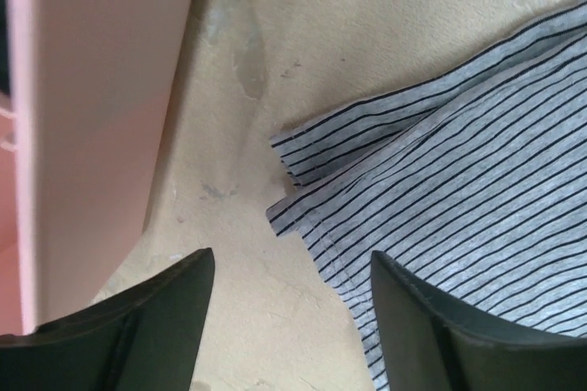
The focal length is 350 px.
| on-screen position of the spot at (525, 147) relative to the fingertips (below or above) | above |
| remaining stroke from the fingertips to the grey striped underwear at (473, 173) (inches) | 1.0 |
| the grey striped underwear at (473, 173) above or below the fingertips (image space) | above |
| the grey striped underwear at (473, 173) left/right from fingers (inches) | right by 3.0 |
